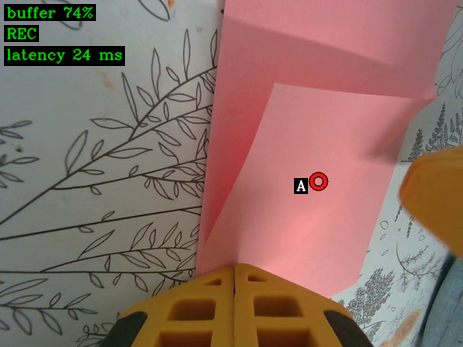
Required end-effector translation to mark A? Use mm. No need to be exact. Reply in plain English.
Estimate: 29 mm right, 28 mm up and 17 mm forward.

